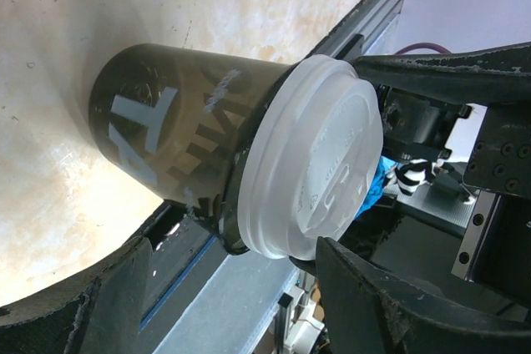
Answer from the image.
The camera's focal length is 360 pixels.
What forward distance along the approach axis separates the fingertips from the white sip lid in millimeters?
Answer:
12 mm
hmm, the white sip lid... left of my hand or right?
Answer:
right
